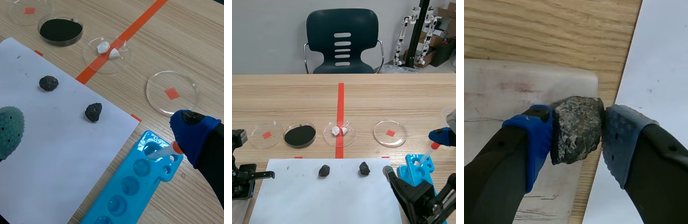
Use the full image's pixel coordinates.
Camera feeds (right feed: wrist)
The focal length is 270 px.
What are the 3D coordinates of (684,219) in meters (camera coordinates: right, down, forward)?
(0.034, 0.034, 0.091)

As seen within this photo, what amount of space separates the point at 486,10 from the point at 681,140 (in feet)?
0.348

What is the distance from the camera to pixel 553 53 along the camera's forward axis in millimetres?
110

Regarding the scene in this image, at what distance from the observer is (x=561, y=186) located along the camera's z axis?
0.131m

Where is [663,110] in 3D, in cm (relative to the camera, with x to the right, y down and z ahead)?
(3.9, 0.0, 12.8)

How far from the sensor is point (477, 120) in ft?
0.357

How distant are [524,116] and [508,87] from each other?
0.051 feet

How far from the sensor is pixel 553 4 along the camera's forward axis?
10.1 centimetres

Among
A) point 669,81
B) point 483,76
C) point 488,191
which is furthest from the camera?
point 669,81

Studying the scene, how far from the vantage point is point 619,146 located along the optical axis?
123 millimetres

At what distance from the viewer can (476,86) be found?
10.2cm

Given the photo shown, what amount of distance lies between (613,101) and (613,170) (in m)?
0.033

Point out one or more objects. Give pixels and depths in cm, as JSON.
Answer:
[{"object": "streak plate", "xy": [490, 99], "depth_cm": 10.5}, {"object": "mineral", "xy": [577, 124], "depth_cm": 12.3}]

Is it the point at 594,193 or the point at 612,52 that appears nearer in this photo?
the point at 612,52

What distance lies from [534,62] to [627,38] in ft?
0.125

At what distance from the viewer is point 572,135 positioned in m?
0.123

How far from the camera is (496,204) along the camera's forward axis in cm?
8.7
